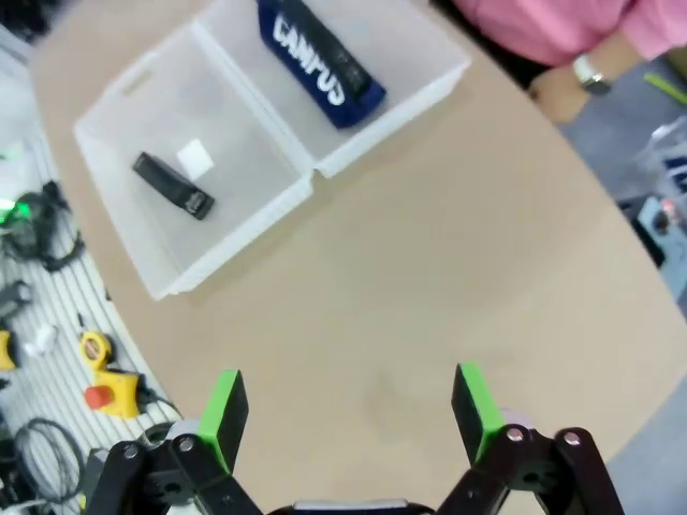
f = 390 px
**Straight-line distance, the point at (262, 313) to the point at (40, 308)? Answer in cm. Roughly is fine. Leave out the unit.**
56

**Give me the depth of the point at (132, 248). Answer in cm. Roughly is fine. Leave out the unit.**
39

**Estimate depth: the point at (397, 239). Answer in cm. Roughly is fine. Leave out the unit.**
43

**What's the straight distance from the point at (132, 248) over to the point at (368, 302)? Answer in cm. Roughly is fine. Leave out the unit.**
27

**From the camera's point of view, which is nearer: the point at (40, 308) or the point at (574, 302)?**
point at (574, 302)

